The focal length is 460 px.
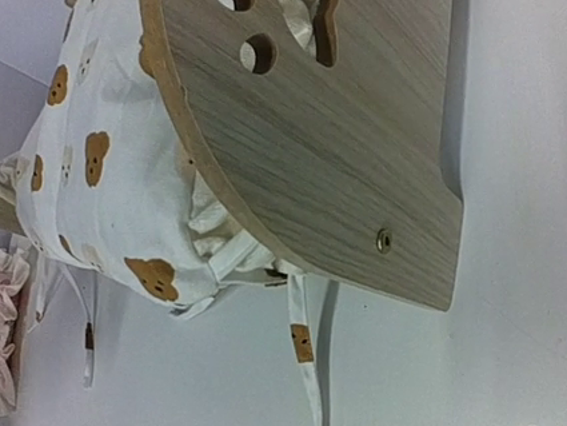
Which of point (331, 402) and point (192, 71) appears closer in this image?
point (192, 71)

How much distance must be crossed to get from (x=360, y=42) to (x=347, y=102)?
0.034 metres

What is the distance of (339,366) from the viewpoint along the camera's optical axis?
12.36 inches

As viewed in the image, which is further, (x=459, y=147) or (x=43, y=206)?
(x=43, y=206)

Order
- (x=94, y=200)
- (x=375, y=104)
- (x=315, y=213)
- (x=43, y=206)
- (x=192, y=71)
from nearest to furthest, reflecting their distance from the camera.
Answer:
(x=192, y=71)
(x=315, y=213)
(x=375, y=104)
(x=94, y=200)
(x=43, y=206)

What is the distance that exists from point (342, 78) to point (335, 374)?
0.698ft

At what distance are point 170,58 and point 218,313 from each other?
299 millimetres

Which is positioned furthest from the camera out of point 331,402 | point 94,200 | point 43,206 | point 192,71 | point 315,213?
point 43,206

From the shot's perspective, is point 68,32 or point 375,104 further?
point 68,32

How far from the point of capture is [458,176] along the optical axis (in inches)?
11.93

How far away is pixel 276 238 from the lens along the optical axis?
6.53 inches

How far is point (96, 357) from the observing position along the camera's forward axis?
1.626ft

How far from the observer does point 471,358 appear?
26.1cm

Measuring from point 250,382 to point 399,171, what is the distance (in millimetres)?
221

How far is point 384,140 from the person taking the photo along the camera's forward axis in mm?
219

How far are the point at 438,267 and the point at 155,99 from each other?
0.195m

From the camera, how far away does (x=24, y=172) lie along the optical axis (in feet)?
1.380

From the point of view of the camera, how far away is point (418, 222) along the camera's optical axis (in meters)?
0.245

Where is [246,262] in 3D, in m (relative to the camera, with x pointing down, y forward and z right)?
(0.026, 0.240, -0.020)

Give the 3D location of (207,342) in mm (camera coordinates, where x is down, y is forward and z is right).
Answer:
(115, 395, -69)

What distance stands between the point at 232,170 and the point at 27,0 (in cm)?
73.5

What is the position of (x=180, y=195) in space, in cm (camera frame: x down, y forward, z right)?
(-0.9, 23.3, -5.3)

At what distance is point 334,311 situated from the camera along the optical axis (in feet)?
1.085
